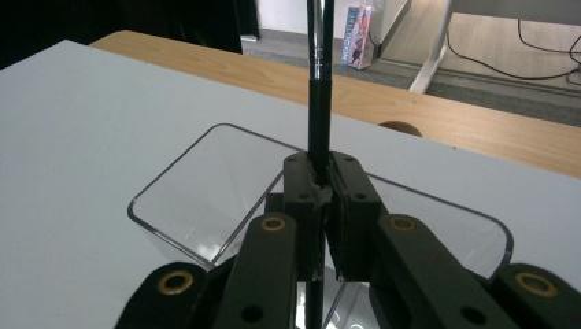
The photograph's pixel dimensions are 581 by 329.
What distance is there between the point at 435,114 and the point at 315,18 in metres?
0.28

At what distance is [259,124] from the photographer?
0.30 metres

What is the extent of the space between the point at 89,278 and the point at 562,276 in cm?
30.7

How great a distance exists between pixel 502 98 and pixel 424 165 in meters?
1.45

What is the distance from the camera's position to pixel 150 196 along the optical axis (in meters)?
0.12

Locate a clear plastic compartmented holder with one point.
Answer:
[206,199]

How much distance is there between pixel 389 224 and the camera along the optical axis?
7.3 centimetres

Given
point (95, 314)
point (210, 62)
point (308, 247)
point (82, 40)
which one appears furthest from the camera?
point (82, 40)

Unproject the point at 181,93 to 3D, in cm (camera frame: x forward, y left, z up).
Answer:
(35.2, 12.9, 8.3)

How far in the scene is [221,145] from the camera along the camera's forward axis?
5.84 inches

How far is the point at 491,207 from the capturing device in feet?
0.71

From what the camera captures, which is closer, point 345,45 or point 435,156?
point 435,156

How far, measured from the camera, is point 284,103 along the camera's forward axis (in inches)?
12.83

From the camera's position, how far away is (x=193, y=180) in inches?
5.52

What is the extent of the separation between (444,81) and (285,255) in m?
1.67

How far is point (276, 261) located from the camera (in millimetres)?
61

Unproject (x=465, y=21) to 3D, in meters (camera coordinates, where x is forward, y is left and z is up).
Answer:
(1.894, -1.123, 0.916)

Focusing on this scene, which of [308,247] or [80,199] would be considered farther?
[80,199]
